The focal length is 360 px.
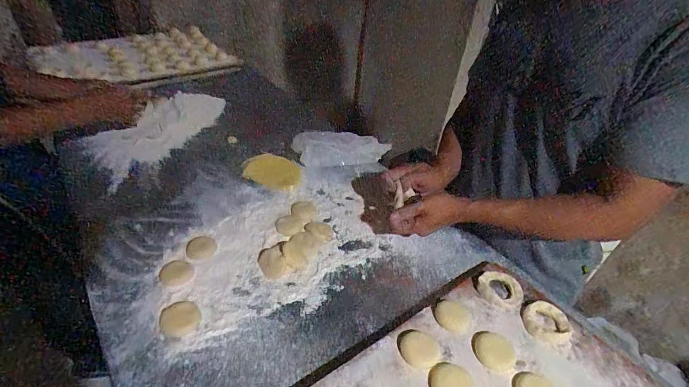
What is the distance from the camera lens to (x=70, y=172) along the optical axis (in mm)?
699

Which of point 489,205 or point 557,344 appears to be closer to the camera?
point 557,344

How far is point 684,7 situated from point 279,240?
2.188 feet

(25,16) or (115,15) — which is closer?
(25,16)

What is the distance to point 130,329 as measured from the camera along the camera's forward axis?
1.649 ft

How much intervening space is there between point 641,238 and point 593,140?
49.43 inches

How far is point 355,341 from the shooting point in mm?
530

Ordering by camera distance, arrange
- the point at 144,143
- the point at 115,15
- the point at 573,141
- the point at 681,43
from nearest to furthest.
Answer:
the point at 681,43 < the point at 573,141 < the point at 144,143 < the point at 115,15

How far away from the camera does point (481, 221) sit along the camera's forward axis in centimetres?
68.1

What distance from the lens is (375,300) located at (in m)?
0.59

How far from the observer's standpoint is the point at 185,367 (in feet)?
1.55

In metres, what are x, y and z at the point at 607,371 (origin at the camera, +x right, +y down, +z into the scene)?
(0.374, 0.253, 0.508)

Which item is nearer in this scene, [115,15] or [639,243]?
[115,15]

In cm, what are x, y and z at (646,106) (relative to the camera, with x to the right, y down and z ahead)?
(44.5, -12.9, 52.7)

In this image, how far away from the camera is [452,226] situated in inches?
27.40

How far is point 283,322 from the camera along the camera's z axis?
21.26 inches

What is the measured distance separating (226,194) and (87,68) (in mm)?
736

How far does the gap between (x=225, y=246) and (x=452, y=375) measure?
0.41 metres

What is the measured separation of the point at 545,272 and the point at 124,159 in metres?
0.90

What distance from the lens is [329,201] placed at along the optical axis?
76.7 centimetres

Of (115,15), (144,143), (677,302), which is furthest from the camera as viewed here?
(677,302)

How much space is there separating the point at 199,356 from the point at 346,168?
495 mm

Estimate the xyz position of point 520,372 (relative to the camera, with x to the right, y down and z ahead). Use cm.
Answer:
(24.1, 24.6, 49.1)
